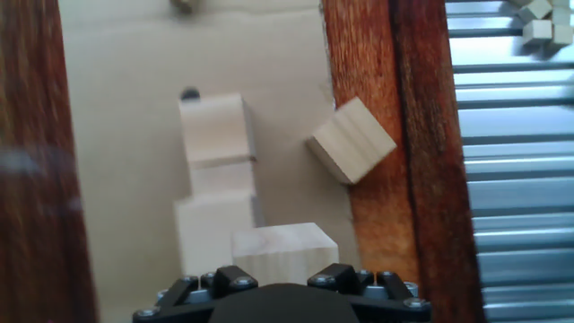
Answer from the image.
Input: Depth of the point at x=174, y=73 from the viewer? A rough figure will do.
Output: That's 18 in.
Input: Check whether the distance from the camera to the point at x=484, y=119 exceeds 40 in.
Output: no
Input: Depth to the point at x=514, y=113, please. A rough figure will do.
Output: 18 in.
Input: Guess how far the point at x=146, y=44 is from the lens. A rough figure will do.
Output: Approximately 18 in.
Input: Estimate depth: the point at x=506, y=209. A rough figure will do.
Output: Estimated at 18 in.
